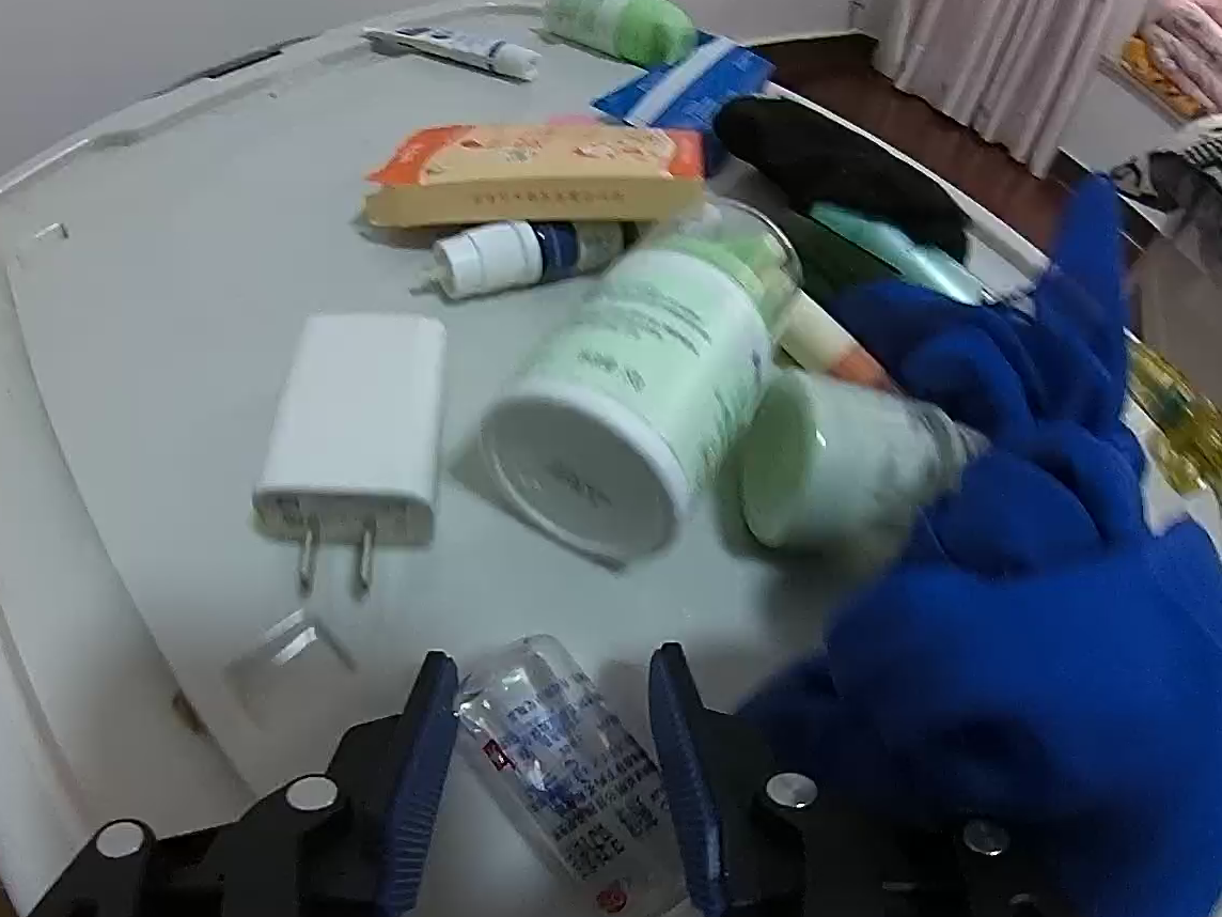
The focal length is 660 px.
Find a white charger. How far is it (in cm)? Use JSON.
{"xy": [357, 434], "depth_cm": 13.2}
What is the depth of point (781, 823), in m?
0.07
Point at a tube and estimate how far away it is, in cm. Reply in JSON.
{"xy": [453, 49], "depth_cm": 28.0}
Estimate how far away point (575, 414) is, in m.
0.12
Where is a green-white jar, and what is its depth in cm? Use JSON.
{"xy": [633, 402], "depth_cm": 11.6}
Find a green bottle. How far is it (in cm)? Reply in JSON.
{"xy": [617, 17], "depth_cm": 28.1}
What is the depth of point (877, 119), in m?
1.25
